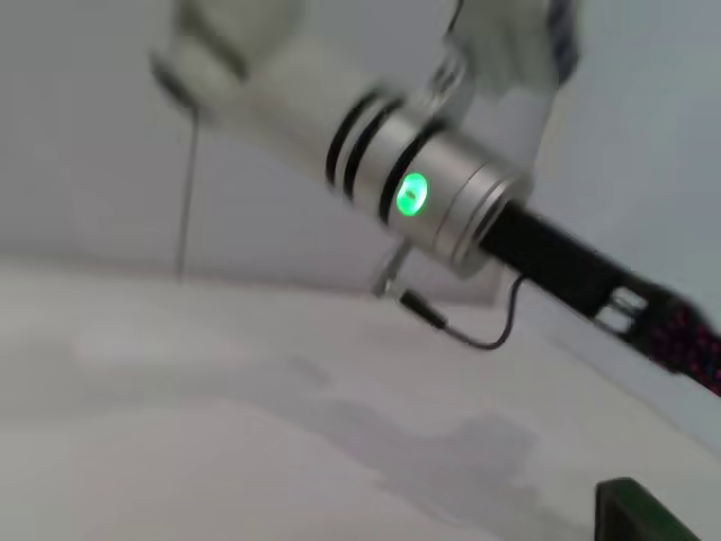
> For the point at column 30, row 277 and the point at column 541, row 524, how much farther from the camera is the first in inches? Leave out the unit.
7.7
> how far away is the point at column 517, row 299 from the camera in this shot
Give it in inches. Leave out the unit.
29.9
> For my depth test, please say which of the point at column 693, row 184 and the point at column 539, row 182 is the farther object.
point at column 539, row 182
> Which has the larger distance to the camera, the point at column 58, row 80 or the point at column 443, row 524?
point at column 58, row 80
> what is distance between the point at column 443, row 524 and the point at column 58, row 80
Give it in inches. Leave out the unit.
18.4
